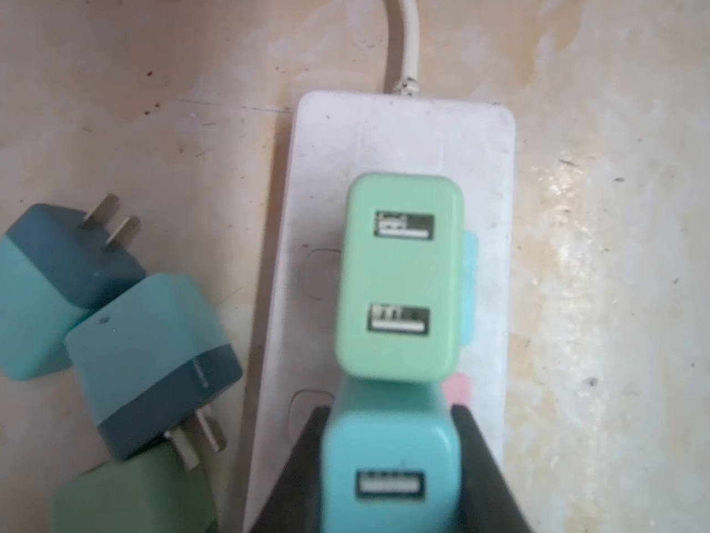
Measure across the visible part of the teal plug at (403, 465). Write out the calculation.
Physical span ≈ 2.5 cm
Endpoints: (321, 464), (460, 467)
Span in pixels = √((460 - 321)² + (467 - 464)²) = 139 px
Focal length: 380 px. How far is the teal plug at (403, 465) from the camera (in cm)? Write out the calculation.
Distance = focal length · physical span / span in pixels = 380 · 2.5 / 139 = 6.8 cm
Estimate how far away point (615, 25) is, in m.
0.163
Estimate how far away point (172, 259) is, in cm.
15.4
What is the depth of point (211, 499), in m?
0.137
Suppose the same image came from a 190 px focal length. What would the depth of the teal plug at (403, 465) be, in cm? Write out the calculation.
Distance = focal length · physical span / span in pixels = 190 · 2.5 / 139 = 3.4 cm
